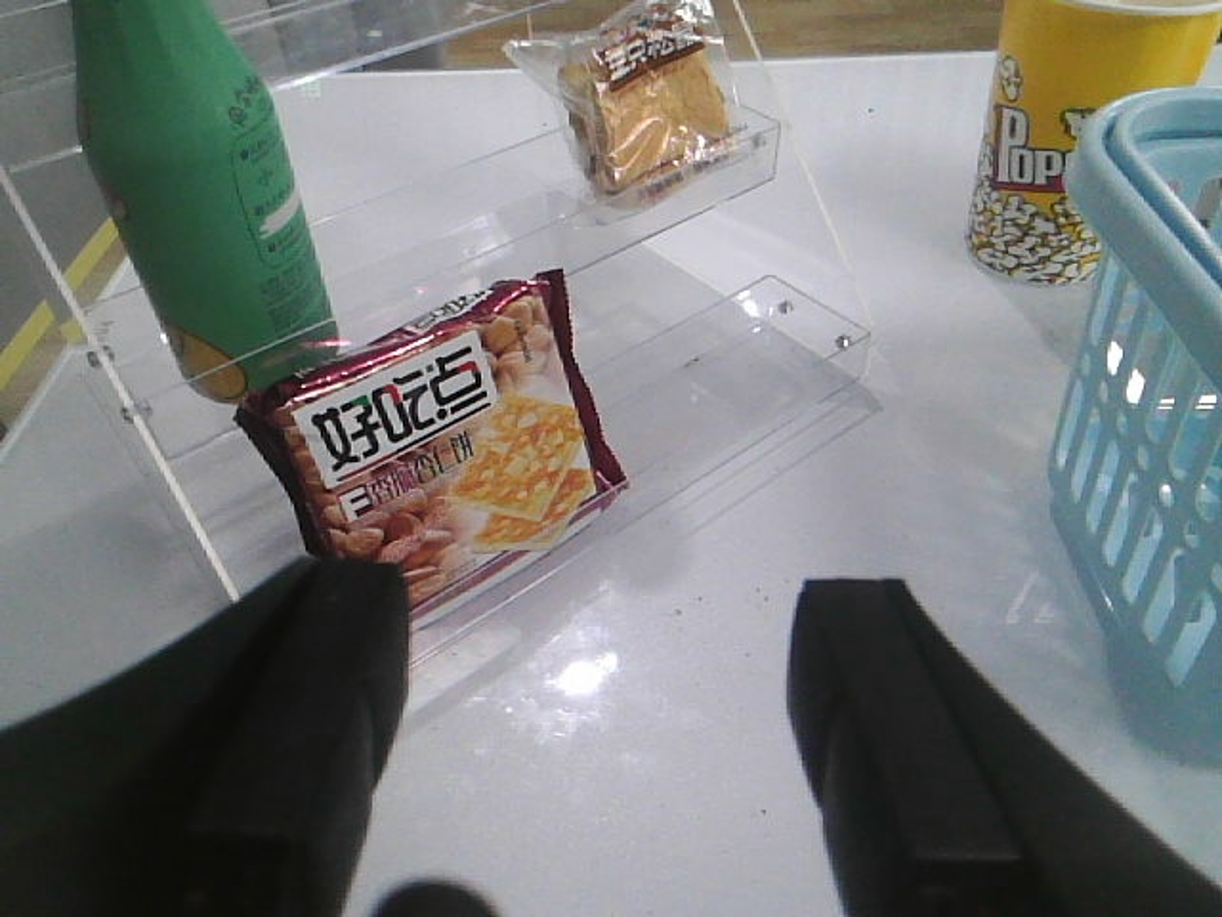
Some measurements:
Teleop here, how wide is the maroon snack packet at pixel x=443, y=453 so I can set the jaws?
A: 13.7 centimeters B: 6.4 centimeters
=> A
What is the depth value of the green bottle at pixel x=176, y=113?
A: 18.2 centimeters B: 30.8 centimeters
=> B
How far away does the maroon snack packet at pixel x=443, y=453 sit from the point where this was shot?
A: 86.6 centimeters B: 129.8 centimeters C: 38.5 centimeters D: 57.7 centimeters
=> C
What's the distance from my viewpoint to the yellow popcorn cup at pixel x=1075, y=56?
A: 11.4 centimeters B: 102.1 centimeters C: 23.7 centimeters D: 49.2 centimeters
=> D
